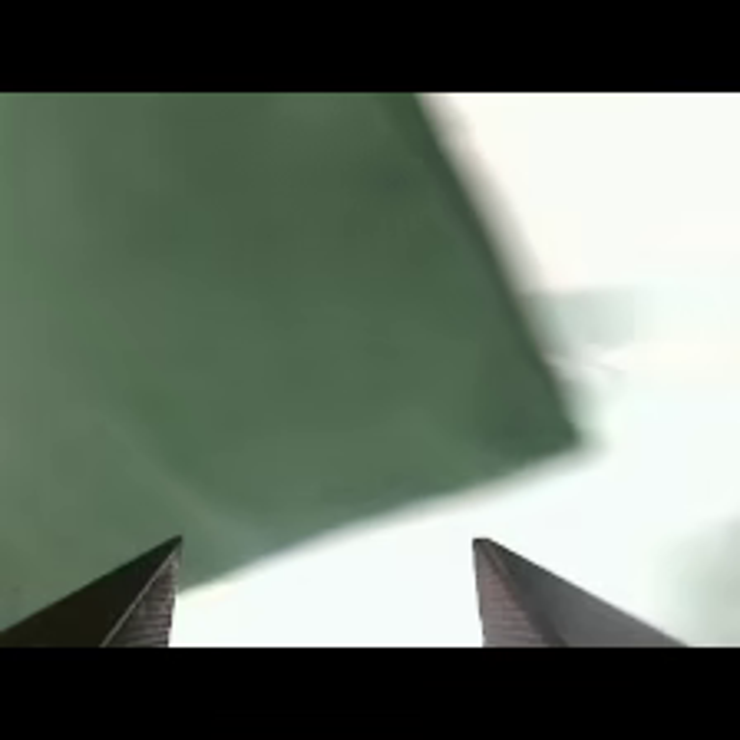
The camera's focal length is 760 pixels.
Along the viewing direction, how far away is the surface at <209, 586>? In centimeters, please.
About 32.2 cm.
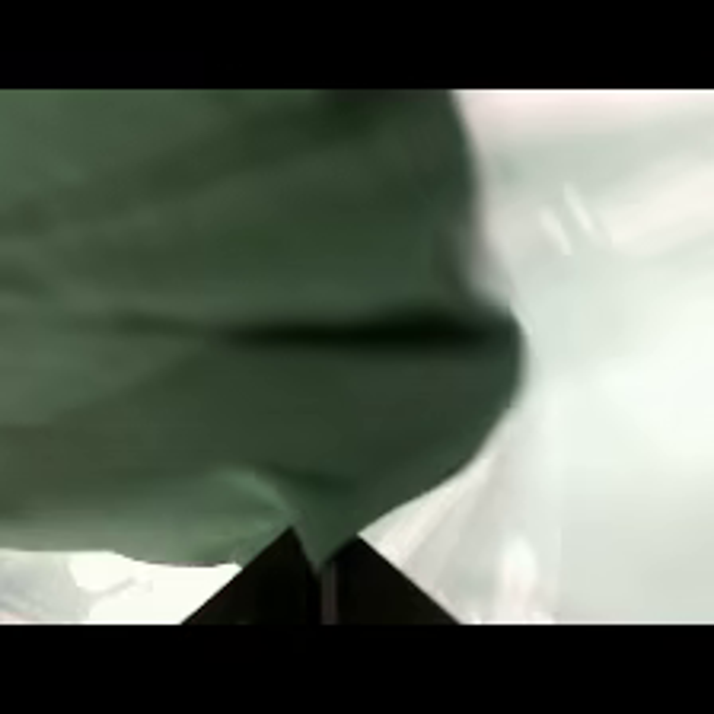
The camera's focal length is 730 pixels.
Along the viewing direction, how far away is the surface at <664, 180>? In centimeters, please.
About 16.3 cm.
